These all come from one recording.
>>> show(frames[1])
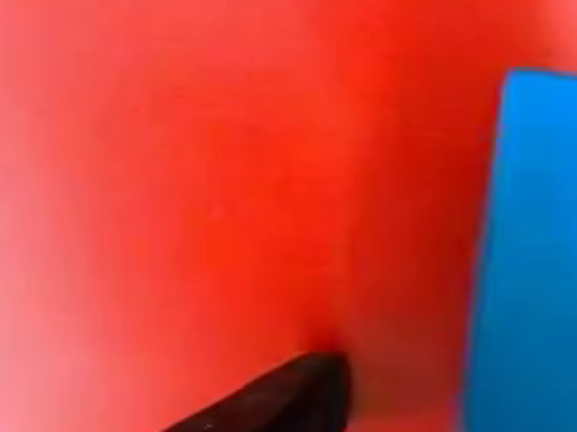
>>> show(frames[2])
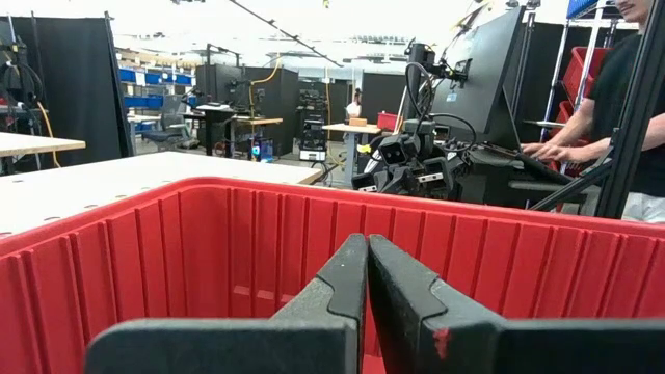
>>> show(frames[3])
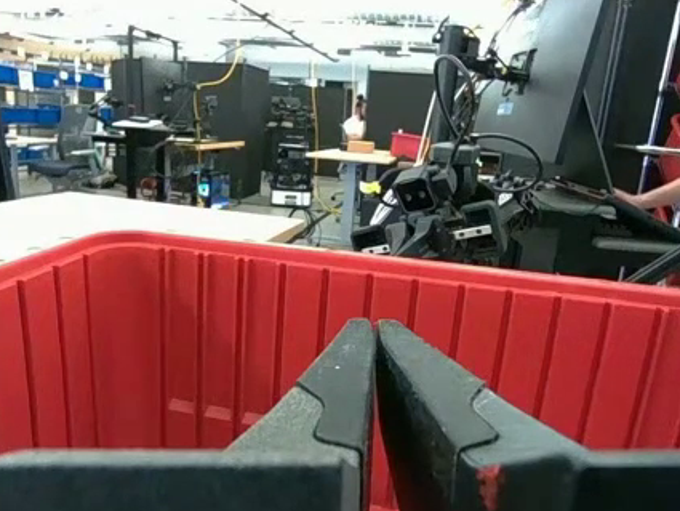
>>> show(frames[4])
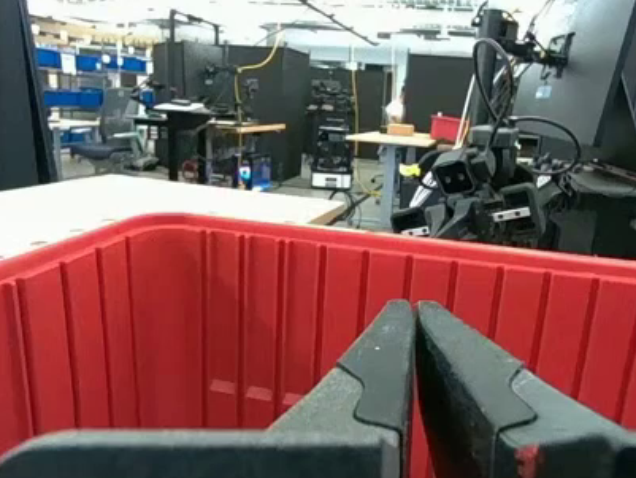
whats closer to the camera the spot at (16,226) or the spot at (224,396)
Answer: The spot at (224,396)
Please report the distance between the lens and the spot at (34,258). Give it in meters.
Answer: 0.306 m
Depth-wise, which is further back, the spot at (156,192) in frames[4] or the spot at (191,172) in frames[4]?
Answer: The spot at (191,172) in frames[4]
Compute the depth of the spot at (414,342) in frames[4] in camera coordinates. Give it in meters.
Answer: 0.087 m
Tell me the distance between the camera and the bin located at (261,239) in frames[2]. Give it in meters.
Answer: 0.395 m
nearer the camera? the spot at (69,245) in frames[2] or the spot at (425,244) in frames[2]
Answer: The spot at (69,245) in frames[2]
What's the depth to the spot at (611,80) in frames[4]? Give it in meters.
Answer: 1.220 m
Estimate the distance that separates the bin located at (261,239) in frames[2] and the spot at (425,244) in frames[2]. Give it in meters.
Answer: 0.186 m
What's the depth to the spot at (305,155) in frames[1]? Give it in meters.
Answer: 0.103 m
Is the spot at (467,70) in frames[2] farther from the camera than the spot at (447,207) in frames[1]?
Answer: Yes
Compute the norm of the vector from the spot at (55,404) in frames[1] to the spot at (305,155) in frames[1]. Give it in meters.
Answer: 0.051 m
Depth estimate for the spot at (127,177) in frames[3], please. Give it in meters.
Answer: 4.525 m
